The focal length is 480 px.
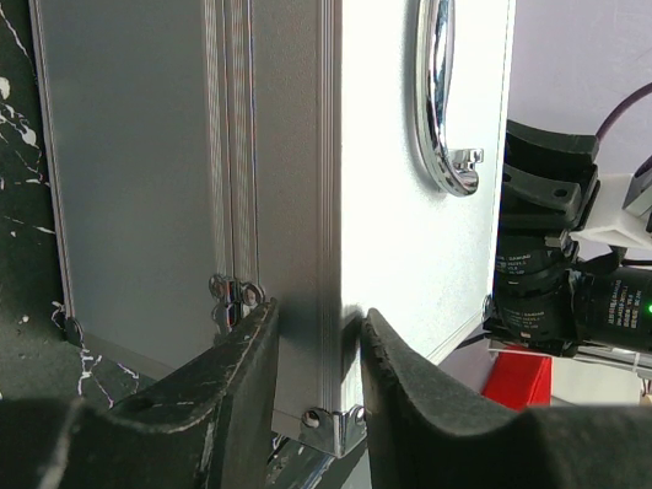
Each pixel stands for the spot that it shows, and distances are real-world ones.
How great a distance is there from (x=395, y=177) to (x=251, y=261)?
52 millimetres

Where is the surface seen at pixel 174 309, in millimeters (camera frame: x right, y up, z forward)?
(-55, -24, 175)

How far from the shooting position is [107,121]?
18.0 centimetres

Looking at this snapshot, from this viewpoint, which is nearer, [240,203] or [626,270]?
[240,203]

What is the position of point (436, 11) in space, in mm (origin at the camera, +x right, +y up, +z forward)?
(34, 71, 148)

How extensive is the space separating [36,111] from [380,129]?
0.159 meters

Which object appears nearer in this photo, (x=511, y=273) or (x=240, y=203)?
(x=240, y=203)

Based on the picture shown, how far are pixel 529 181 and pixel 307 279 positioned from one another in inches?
7.90

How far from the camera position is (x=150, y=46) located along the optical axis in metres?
0.159

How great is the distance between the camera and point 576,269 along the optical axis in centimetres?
33.7

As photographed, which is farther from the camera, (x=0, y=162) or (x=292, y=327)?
(x=0, y=162)

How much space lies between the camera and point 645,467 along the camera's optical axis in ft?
0.100

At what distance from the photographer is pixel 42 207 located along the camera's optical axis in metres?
0.215

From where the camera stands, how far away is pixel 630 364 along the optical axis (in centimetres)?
74.4

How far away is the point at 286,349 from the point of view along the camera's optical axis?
0.481ft

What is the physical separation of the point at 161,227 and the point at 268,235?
0.165 ft

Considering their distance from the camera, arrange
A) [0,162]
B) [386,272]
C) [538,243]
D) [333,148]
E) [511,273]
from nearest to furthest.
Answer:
[333,148] → [386,272] → [0,162] → [538,243] → [511,273]

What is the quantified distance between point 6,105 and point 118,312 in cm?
9.8

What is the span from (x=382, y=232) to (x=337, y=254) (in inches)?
0.90

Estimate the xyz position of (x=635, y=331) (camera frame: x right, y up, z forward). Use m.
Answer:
(0.197, -0.055, 0.304)

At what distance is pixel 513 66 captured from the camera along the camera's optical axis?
737 mm

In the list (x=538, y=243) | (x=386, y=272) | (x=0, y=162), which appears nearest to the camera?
(x=386, y=272)

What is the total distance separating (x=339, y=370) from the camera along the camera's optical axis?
0.457 ft
